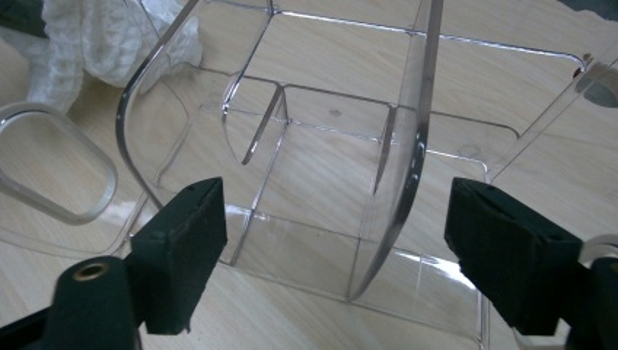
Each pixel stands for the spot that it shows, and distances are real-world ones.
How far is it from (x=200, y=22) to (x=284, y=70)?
0.370 ft

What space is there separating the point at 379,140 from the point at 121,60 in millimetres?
209

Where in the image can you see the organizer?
(408, 146)

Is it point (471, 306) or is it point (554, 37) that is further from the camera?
point (554, 37)

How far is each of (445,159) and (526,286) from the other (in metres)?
0.185

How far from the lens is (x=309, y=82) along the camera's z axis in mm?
279

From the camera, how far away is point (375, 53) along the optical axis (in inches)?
11.51

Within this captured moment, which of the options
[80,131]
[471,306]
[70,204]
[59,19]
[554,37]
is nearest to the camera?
[471,306]

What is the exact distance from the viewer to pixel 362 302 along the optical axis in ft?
0.641

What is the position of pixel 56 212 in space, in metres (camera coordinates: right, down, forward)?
(-0.185, 0.028, 0.231)

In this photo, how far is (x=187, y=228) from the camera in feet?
0.229

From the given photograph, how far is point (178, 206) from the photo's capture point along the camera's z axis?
0.253 ft

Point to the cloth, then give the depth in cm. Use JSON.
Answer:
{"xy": [110, 35], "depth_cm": 23.5}

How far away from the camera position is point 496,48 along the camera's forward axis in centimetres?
29.1

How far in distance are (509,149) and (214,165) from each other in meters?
0.226

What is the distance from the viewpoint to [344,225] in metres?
0.218

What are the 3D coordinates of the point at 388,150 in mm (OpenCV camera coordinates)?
(61, -18, 242)

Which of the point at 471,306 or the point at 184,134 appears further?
the point at 184,134

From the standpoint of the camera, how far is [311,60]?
29.1 centimetres
